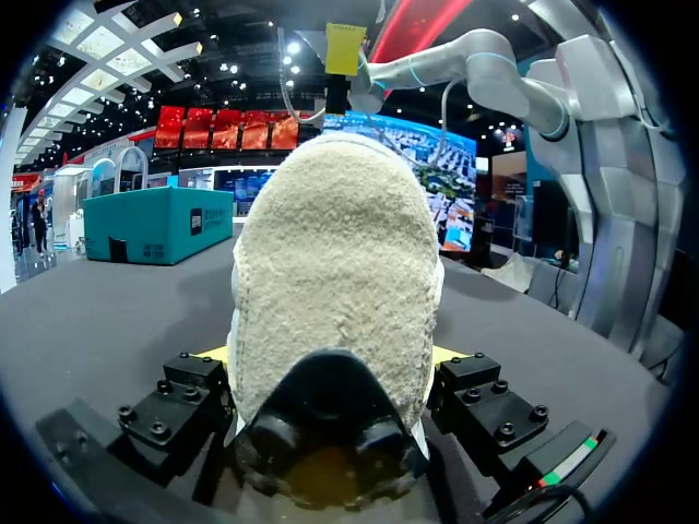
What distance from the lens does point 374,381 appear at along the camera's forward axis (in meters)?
0.063

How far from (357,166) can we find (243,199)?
5.801m

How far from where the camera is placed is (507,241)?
4.038 metres

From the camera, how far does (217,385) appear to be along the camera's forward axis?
7.4 cm

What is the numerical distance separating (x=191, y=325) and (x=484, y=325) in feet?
0.964

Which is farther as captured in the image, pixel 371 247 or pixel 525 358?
pixel 525 358

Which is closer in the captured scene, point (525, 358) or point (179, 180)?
point (525, 358)

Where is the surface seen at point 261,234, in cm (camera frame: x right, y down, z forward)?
(-2.9, -1.0, 8.0)

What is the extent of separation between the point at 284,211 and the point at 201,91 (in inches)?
259.82

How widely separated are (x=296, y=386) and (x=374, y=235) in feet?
0.185

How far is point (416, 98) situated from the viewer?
4280 mm

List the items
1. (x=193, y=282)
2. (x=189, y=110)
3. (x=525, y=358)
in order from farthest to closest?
(x=189, y=110)
(x=193, y=282)
(x=525, y=358)

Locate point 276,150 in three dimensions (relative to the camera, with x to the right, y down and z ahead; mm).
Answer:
(-1597, -2714, 5063)

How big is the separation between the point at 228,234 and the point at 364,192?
65.7 cm

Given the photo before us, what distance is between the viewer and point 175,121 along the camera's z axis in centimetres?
387.9

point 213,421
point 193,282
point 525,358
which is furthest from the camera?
point 193,282

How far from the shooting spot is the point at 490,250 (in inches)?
160.46

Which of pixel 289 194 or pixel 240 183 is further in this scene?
pixel 240 183

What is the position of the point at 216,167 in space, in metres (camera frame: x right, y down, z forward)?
(-3.014, -2.243, 4.663)

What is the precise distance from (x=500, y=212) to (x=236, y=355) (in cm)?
553.1

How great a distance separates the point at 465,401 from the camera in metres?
0.066

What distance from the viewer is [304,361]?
0.207ft

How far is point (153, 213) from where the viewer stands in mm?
300
